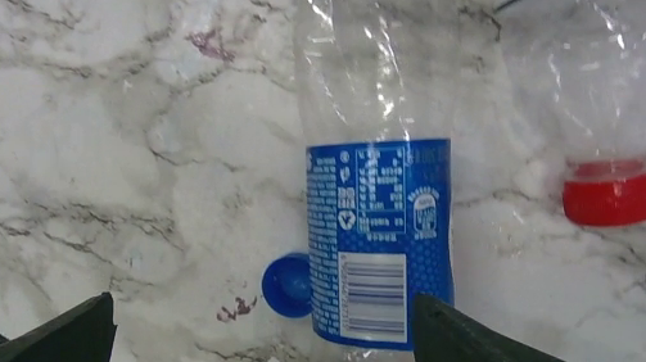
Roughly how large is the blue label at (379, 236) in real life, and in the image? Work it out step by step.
Physical size ≈ 7.4 cm
Edges: (378, 143), (382, 347)
Apparent size = sqrt((382 - 378)^2 + (347 - 143)^2) = 204 px
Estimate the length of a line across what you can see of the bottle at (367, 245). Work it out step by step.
Physical size ≈ 5.2 cm
Edges: (310, 245), (448, 245)
Apparent size = 448 - 310 = 138 px
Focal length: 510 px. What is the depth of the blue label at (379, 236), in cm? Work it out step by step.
Distance = focal length * physical size / apparent size = 510 * 7.4 / 204 = 18.5 cm
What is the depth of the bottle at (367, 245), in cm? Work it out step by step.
Distance = focal length * physical size / apparent size = 510 * 5.2 / 138 = 19.2 cm
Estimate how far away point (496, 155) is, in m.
0.218
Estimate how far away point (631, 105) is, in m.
0.185
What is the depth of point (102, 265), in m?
0.285
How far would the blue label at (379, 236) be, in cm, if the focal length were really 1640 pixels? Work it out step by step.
Distance = focal length * physical size / apparent size = 1640 * 7.4 / 204 = 59.5 cm
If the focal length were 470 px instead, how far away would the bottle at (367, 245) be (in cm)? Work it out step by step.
Distance = focal length * physical size / apparent size = 470 * 5.2 / 138 = 17.7 cm
